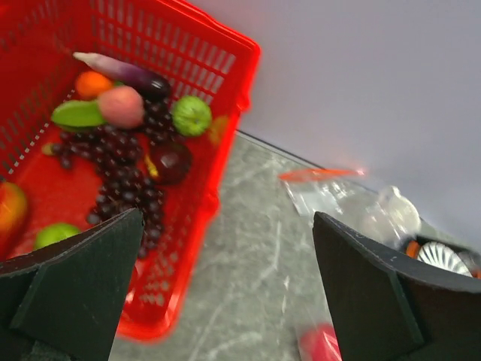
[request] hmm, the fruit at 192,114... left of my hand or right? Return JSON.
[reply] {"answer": "left"}
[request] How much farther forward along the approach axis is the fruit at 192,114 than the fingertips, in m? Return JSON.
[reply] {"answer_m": 0.350}
